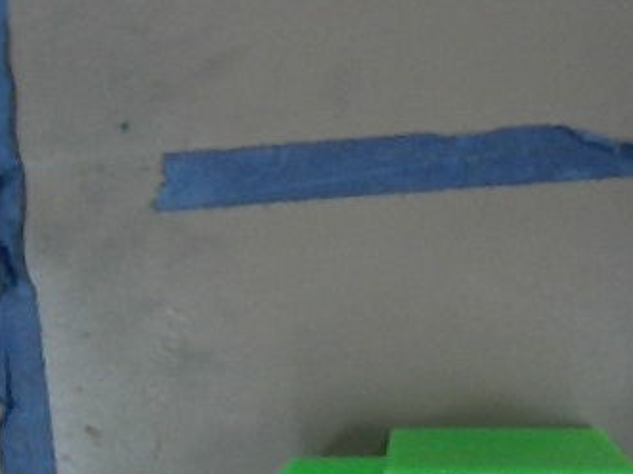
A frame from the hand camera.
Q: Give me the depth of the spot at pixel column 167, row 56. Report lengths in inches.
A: 6.3
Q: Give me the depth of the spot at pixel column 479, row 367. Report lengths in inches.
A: 6.1
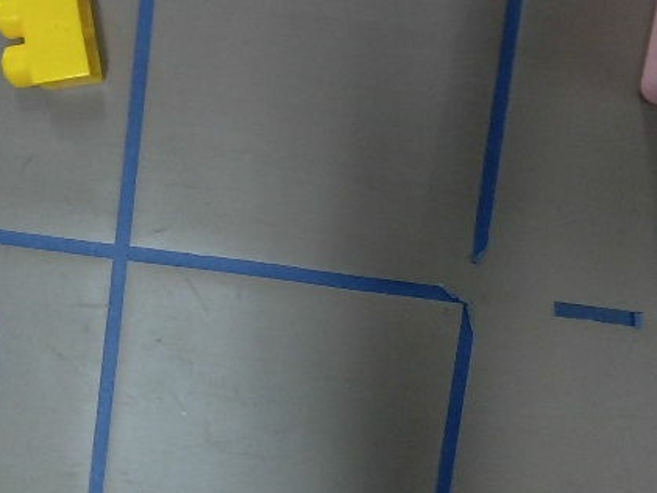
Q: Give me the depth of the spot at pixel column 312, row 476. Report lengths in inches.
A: 19.7
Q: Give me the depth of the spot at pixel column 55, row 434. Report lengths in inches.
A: 19.1
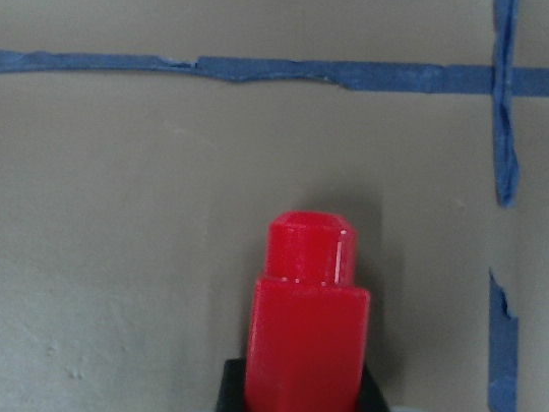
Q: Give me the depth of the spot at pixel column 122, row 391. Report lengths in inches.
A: 6.1
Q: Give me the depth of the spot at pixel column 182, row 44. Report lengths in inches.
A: 6.3
